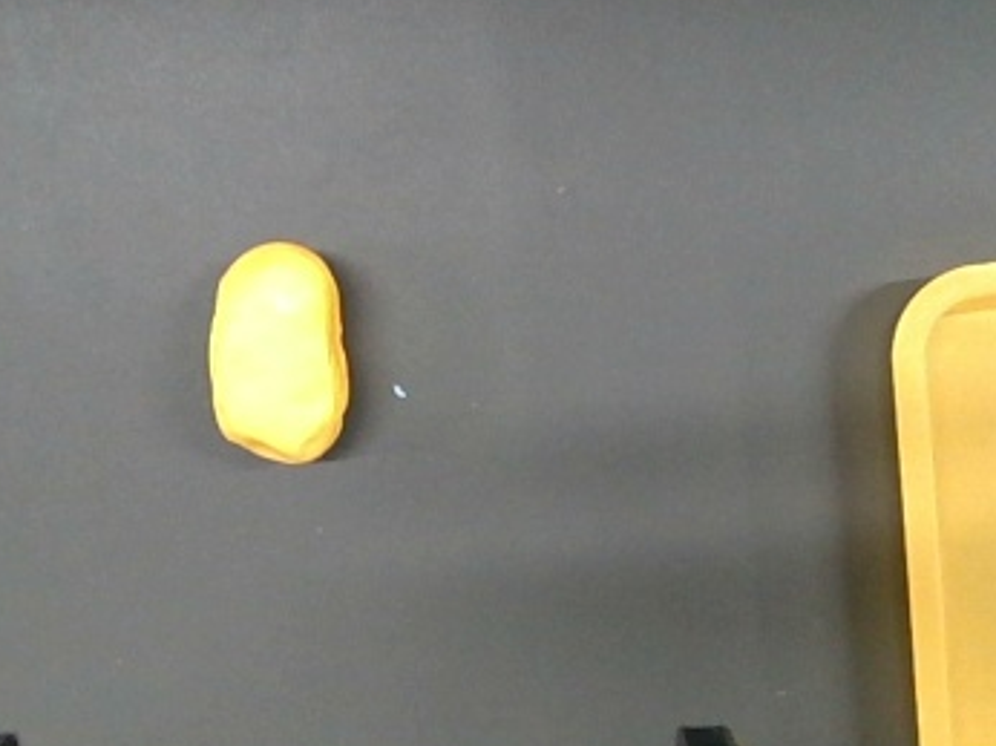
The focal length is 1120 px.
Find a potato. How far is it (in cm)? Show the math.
Location: (277, 355)
Opposite edges: (280, 243), (280, 462)
Span in pixels = 462 − 243 = 219 px
Physical span ≈ 9.0 cm
Depth = focal length × physical span / span in pixels = 1120 × 9.0 / 219 = 46.0 cm
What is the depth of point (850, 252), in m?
0.493
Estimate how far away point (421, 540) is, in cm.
51.0
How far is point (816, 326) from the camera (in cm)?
49.7
